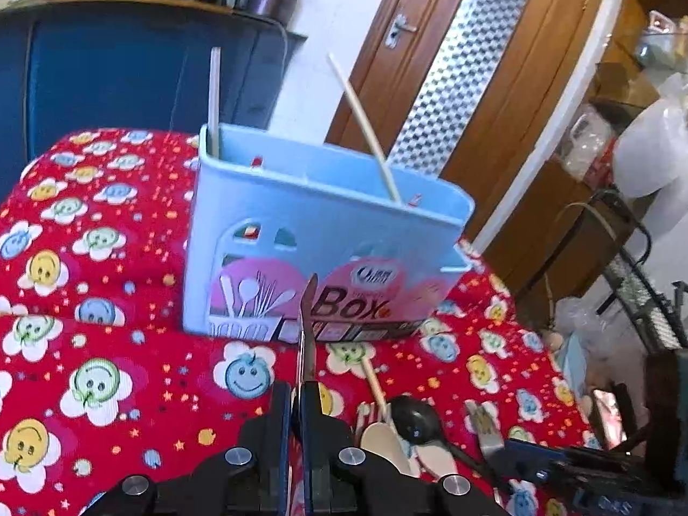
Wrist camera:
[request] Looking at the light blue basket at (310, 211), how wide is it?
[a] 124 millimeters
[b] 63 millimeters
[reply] a
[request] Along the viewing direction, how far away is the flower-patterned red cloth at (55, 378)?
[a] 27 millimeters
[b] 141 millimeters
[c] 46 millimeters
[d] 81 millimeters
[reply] b
